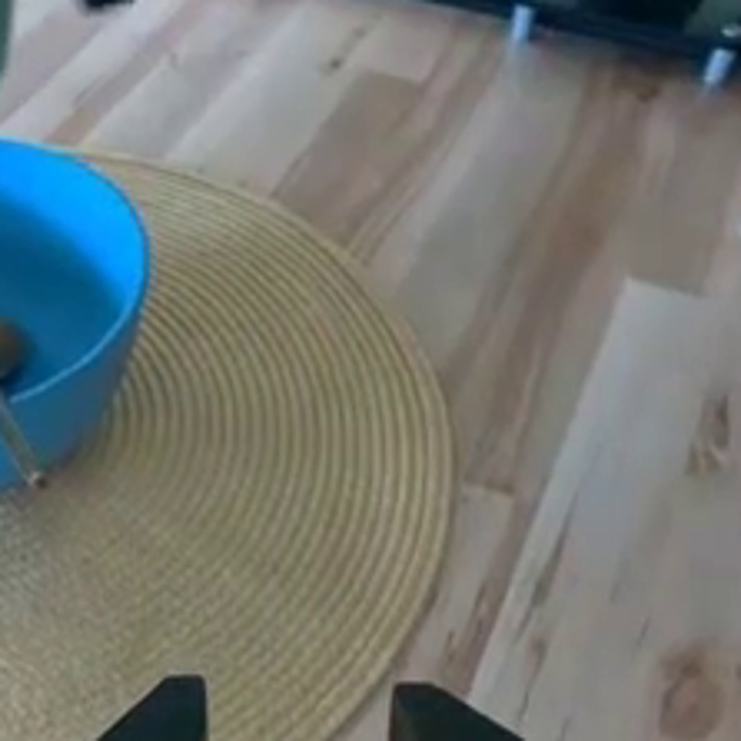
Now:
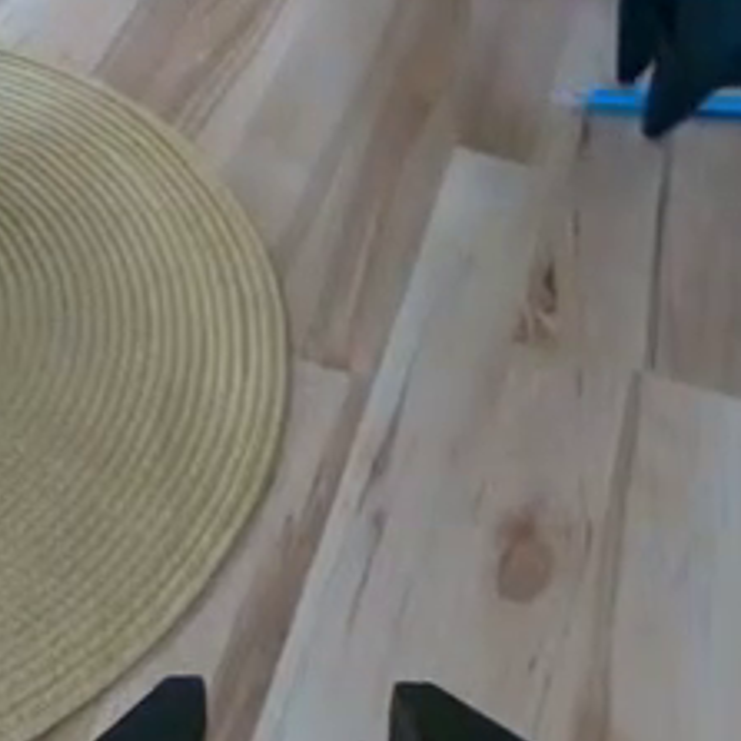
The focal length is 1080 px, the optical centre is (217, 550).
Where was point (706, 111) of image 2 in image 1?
out of view
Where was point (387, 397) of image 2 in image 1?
[551, 523]
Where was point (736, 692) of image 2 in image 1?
out of view
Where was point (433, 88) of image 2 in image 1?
[605, 219]
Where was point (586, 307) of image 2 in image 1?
out of view
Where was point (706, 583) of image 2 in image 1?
out of view
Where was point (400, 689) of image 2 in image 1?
on the gripper
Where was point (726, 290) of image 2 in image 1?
out of view
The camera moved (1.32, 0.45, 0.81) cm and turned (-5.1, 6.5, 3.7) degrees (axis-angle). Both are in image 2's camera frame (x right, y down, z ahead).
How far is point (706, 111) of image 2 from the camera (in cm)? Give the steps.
In image 1: out of view, so can't triangulate
Depth by eye: about 51.8 cm
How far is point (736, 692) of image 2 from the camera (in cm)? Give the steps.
In image 1: out of view, so can't triangulate
Depth by eye: about 34.6 cm
